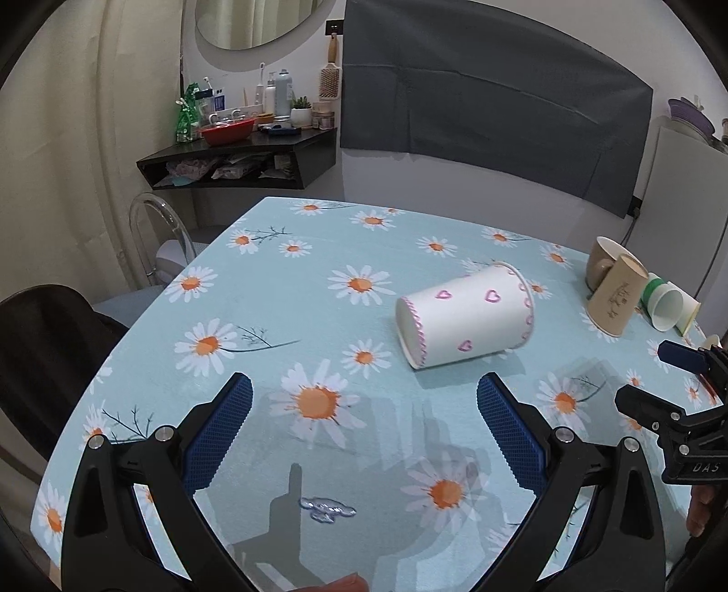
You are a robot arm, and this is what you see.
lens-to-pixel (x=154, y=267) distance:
85.6 cm
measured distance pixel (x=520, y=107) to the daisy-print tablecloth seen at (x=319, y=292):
88.4 cm
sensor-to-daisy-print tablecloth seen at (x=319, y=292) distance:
26.7 cm
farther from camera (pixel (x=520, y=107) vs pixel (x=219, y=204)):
Pixel (x=219, y=204)
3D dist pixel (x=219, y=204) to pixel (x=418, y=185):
81.1 cm
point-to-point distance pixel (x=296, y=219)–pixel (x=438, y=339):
29.3 cm
